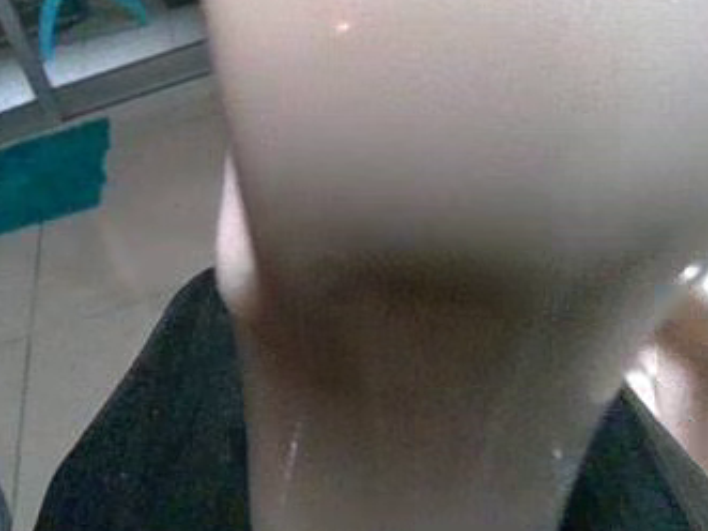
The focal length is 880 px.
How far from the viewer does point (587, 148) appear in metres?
0.057

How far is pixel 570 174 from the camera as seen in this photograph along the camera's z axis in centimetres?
5.7

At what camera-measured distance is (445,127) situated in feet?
0.182

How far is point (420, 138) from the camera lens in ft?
0.184

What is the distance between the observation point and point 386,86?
0.182 ft

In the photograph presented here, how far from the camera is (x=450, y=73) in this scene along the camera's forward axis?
55mm

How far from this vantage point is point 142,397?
0.218 feet
